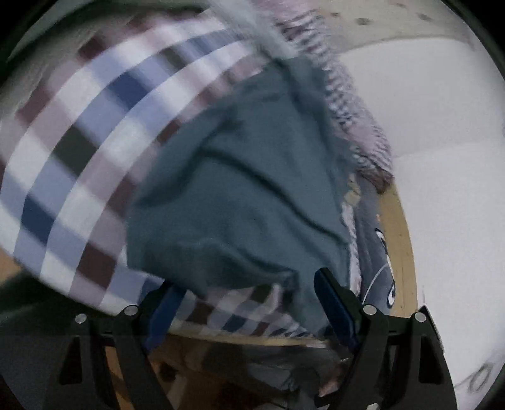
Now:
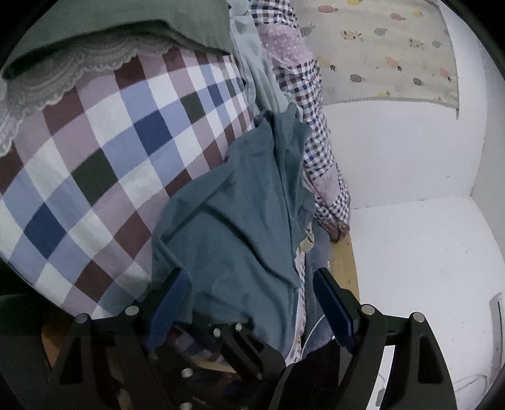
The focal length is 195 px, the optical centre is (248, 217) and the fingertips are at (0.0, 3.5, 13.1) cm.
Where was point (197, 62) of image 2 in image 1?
[172, 20]
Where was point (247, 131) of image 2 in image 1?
[251, 75]
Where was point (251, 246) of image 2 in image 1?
[283, 196]
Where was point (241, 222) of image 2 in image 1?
[264, 169]
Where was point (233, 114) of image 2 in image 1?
[230, 61]
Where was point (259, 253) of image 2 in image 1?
[296, 204]
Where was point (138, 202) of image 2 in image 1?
[128, 162]
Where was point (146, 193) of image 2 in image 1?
[135, 150]
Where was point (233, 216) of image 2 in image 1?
[252, 162]
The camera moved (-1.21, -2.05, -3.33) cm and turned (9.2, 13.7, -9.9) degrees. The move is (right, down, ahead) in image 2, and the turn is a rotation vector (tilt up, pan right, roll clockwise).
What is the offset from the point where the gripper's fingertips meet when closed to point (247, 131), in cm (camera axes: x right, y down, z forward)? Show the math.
In image 1: (251, 75)
Lens distortion: too large to triangulate
Depth ≈ 23.9 cm
Right of the camera ≈ -0.2 cm
Down from the camera ≈ -11.4 cm
Offset = (right, down, depth) - fingertips = (-0.2, -11.4, 23.9) - (0.0, 3.5, 13.1) = (-0.2, -14.9, 10.8) cm
Between the fingers? no
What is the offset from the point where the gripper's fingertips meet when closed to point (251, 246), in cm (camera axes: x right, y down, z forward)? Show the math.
In image 1: (283, 196)
Lens distortion: small
Corrected for the turn = (283, 196) rotated by (-9.2, -13.7, 9.9) degrees = (236, 230)
Shift in y = 230 - 246 = -16 px
Pixels from centre = 230 - 217 = 13 px
Depth = (focal length * move down - pixels from centre * move ahead) / shift = (195 * (-2.05) - 13 * (-3.33)) / (-16) = (-399.75 - (-43.29)) / (-16) = -356.46 / (-16) = 22.3 cm
Right of the camera = (x - centre x) * depth / focal length = (251 - 248) * 22.3 / 195 = 0.3 cm
Down from the camera = (y - centre y) * depth / focal length = (246 - 217) * 22.3 / 195 = 3.3 cm
Offset = (right, down, depth) - fingertips = (0.3, 3.3, 22.3) - (0.0, 3.5, 13.1) = (0.3, -0.2, 9.2) cm
Between the fingers? no
